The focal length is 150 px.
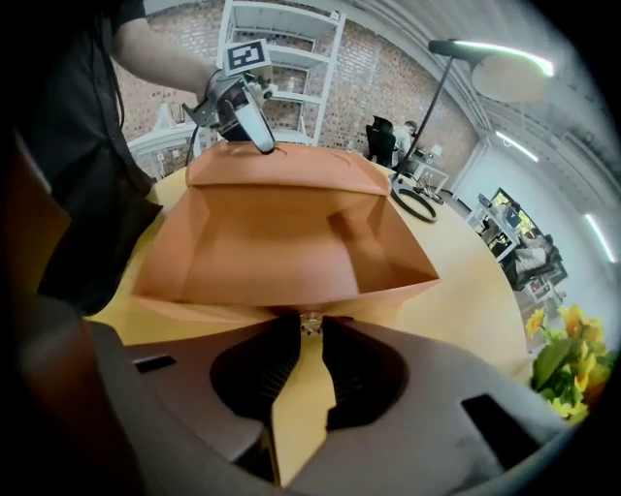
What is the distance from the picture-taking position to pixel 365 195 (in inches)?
6.94

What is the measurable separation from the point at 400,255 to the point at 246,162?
0.713 ft

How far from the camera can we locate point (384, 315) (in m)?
0.131

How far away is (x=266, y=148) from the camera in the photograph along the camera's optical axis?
178 mm

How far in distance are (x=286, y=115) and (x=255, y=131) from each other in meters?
1.992

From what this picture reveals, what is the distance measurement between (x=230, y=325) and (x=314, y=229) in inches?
5.53

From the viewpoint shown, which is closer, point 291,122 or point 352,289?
point 352,289

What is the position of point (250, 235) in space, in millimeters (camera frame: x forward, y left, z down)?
(160, 69, -9)

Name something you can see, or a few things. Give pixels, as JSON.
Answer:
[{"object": "small metal clasp", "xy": [309, 325]}, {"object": "hollow lid", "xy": [280, 252]}]

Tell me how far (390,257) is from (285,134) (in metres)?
1.802

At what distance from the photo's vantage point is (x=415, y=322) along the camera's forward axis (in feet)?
0.422

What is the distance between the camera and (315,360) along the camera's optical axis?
0.097 metres

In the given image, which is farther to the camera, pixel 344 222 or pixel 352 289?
pixel 344 222

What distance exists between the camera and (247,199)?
162mm

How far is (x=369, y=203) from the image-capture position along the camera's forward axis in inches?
7.35

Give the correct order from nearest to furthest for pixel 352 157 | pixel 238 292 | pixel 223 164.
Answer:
pixel 238 292 < pixel 223 164 < pixel 352 157

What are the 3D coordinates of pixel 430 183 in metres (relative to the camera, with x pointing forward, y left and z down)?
(3.142, -3.243, -1.637)

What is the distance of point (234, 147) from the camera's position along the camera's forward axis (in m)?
0.186
